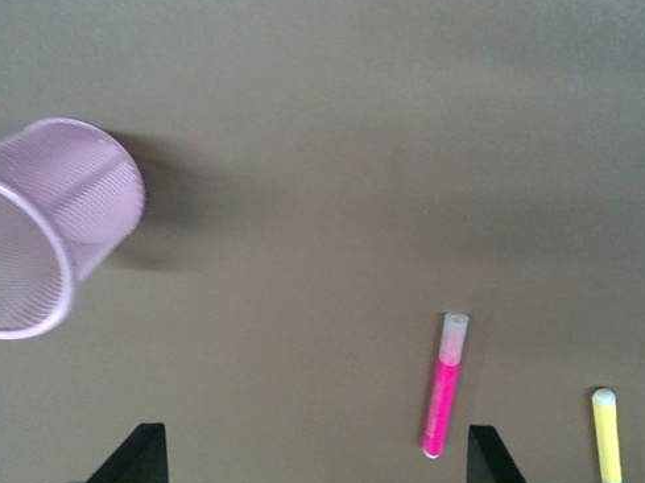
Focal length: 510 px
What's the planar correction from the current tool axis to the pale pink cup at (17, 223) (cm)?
Left: 19.2 cm, then up: 7.3 cm
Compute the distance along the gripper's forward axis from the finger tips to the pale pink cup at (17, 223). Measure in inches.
6.0 in
